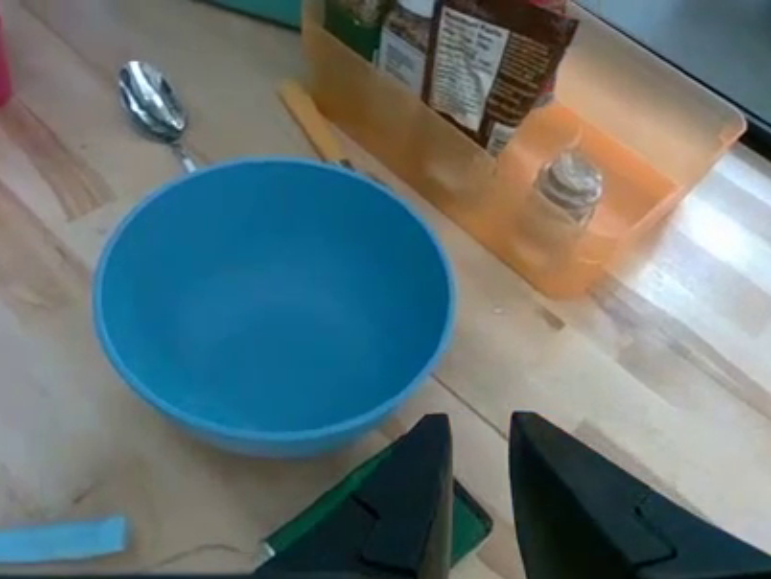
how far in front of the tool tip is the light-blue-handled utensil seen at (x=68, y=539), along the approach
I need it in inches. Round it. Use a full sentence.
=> In the gripper's forward direction, the gap from the tips to the light-blue-handled utensil seen at (x=68, y=539) measures 4 inches.
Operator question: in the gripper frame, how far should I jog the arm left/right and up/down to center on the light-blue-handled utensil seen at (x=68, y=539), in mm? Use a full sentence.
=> Aligning the claw with the light-blue-handled utensil seen at (x=68, y=539) in the gripper's frame takes 158 millimeters to the left and 106 millimeters down.
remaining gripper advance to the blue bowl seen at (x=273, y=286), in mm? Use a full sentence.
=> The blue bowl seen at (x=273, y=286) lies ahead of the gripper tips, along the gripper axis, by 223 millimeters.
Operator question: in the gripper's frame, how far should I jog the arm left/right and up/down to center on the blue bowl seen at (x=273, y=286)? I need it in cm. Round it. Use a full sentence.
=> The alignment correction needed for the blue bowl seen at (x=273, y=286) in the gripper's own frame is 10 centimeters to the left and 3 centimeters down.
